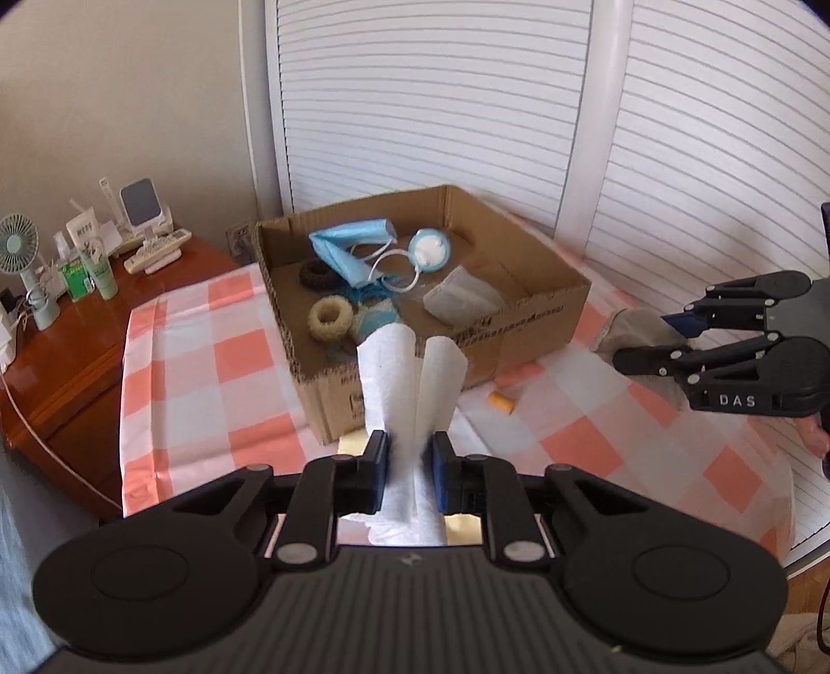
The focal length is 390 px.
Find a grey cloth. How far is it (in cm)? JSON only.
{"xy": [459, 298], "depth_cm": 35.9}
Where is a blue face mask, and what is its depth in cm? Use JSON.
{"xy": [335, 251], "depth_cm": 38.1}
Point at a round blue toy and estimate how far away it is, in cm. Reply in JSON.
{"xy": [431, 249], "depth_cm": 39.0}
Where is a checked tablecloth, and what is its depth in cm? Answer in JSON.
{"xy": [197, 389], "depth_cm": 31.4}
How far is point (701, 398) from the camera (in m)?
0.158
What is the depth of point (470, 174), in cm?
60.5
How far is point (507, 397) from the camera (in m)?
0.308
